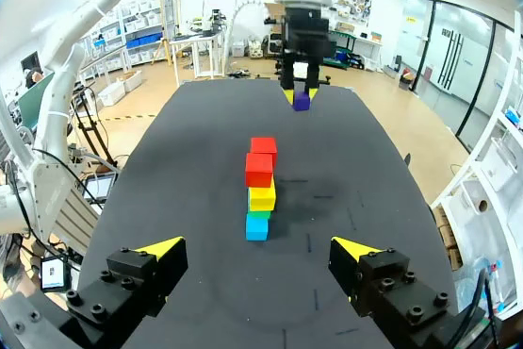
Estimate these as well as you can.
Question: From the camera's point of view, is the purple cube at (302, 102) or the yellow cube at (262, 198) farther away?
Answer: the purple cube

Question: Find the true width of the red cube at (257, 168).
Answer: 3.1 centimeters

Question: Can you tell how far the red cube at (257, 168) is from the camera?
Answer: 22.5 centimeters

